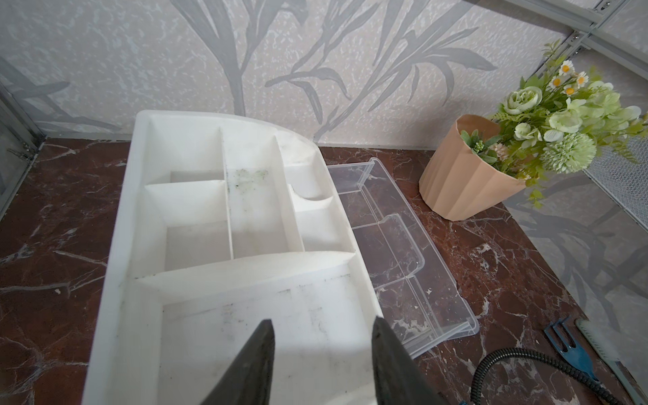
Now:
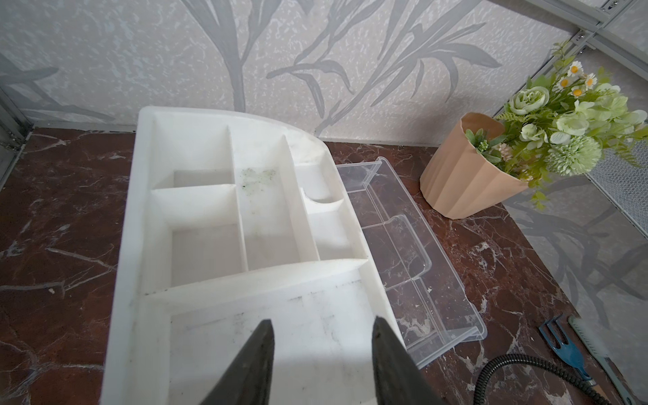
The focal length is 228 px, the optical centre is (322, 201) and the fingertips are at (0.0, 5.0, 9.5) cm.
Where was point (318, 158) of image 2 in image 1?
[310, 158]
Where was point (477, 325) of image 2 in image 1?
[469, 320]
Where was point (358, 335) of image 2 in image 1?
[345, 327]
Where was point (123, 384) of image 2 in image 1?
[110, 362]
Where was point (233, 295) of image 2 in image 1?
[223, 286]
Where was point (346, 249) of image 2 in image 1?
[335, 244]
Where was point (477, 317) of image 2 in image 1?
[470, 313]
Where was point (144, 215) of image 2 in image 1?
[136, 208]
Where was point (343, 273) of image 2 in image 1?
[332, 268]
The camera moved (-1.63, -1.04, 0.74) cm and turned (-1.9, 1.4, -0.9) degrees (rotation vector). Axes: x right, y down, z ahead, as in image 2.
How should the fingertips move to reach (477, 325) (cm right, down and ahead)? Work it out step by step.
Match in image 1: (469, 320)
Lens distortion: small
Without the rotation = (469, 320) rotated by (1.9, -1.4, 0.9) degrees = (457, 311)
Disparity in x = 457 − 477 = -20 px
Pixels from centre = 457 − 322 = 135 px
Depth = (focal length × move right − pixels from centre × move ahead) / disparity = (228 × (-1.63) − 135 × 0.74) / (-20) = (-371.64 − 99.9) / (-20) = -471.54 / (-20) = 23.6 cm
Right of the camera ≈ 16.1 cm
Down from the camera ≈ 12.1 cm
From the fingertips = (right, down, depth) − fingertips = (16.1, 12.1, 23.6) − (0.0, 5.0, 9.5) = (16.1, 7.1, 14.1) cm
Would closing now pinch that exact spot? no
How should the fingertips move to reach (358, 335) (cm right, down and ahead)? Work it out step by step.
Match in image 1: (345, 327)
Lens distortion: small
Without the rotation = (345, 327) rotated by (1.9, -1.4, 0.9) degrees = (337, 317)
Disparity in x = 337 − 358 = -21 px
Pixels from centre = 337 − 322 = 15 px
Depth = (focal length × move right − pixels from centre × move ahead) / disparity = (228 × (-1.63) − 15 × 0.74) / (-21) = (-371.64 − 11.1) / (-21) = -382.74 / (-21) = 18.2 cm
Right of the camera ≈ 2.8 cm
Down from the camera ≈ 10.1 cm
From the fingertips = (right, down, depth) − fingertips = (2.8, 10.1, 18.2) − (0.0, 5.0, 9.5) = (2.8, 5.1, 8.7) cm
Would closing now pinch that exact spot? no
